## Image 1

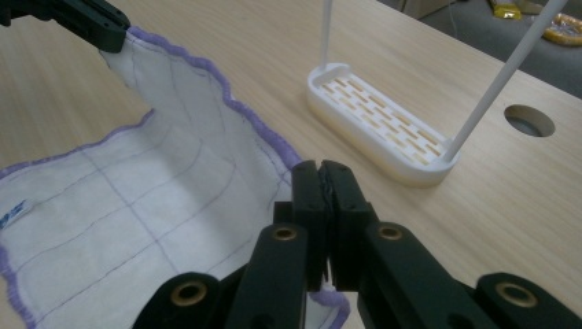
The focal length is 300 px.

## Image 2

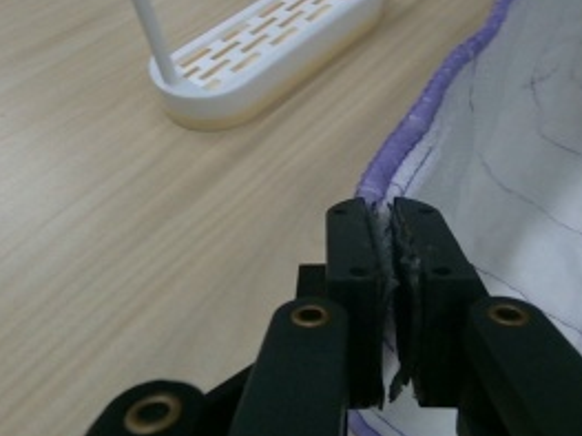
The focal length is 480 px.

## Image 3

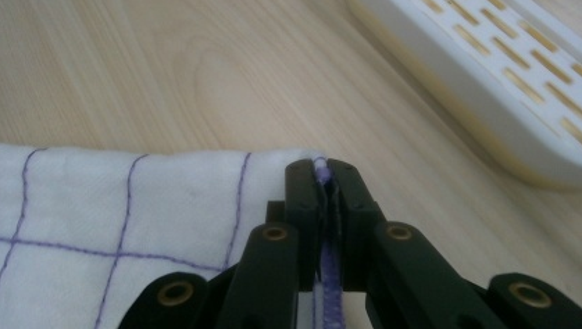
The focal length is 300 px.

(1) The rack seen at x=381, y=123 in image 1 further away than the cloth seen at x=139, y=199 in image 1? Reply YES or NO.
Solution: YES
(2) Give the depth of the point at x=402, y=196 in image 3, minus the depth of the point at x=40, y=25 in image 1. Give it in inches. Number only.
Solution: -10.6
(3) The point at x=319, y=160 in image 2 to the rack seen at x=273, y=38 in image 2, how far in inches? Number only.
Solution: 3.7
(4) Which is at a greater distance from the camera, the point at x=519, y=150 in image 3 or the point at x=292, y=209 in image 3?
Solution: point at x=519, y=150 in image 3
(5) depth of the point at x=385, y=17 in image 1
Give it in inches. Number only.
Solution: 17.5
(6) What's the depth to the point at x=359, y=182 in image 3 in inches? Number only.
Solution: 3.4
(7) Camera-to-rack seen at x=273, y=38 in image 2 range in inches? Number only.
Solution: 11.6
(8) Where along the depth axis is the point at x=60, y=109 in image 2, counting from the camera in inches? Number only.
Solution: 11.6
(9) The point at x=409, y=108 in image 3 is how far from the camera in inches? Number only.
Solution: 5.8
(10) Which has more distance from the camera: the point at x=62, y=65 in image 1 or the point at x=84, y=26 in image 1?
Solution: point at x=62, y=65 in image 1
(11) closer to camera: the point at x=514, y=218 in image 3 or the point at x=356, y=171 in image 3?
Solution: point at x=356, y=171 in image 3
